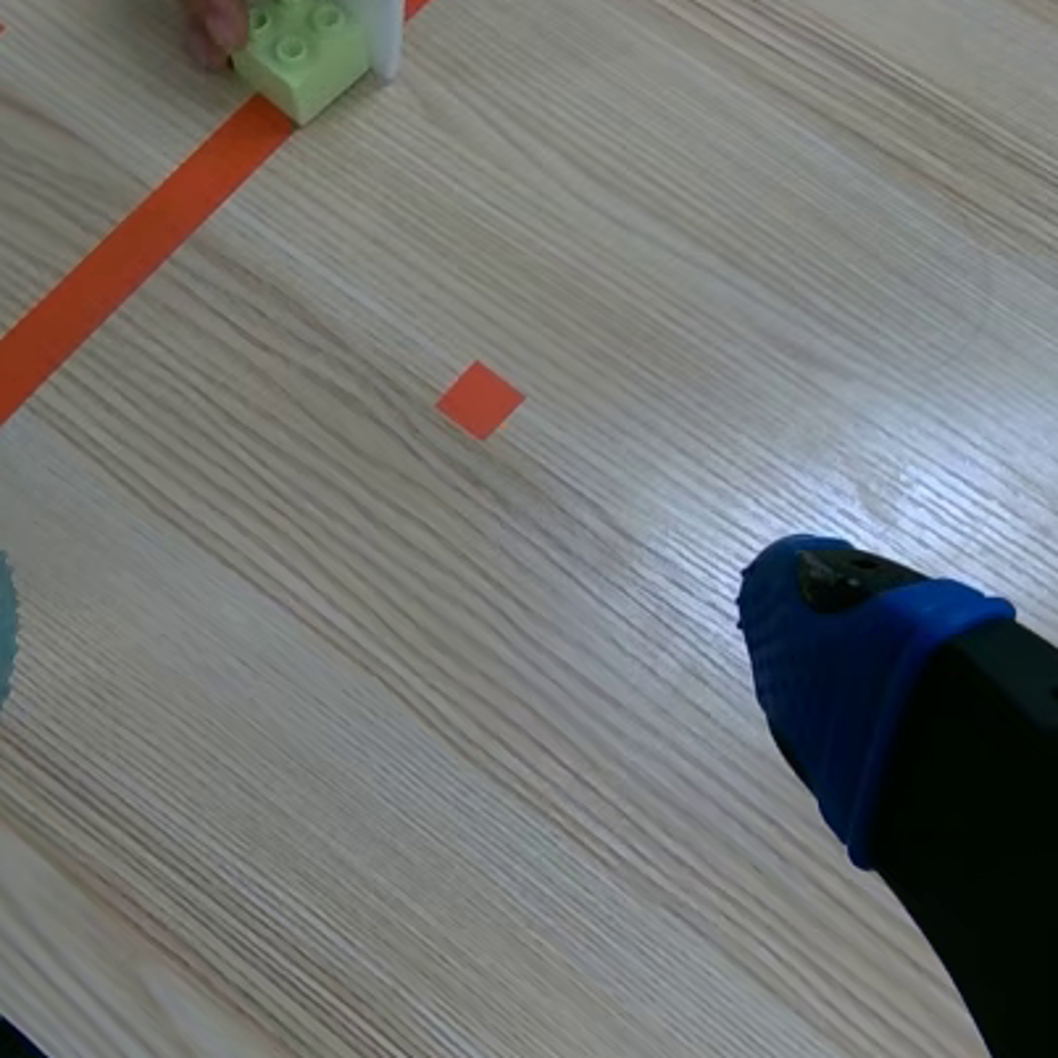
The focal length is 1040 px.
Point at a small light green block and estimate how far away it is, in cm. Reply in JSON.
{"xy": [303, 56], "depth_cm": 32.1}
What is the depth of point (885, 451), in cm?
31.7
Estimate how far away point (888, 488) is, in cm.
31.3
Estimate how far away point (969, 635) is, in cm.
8.9
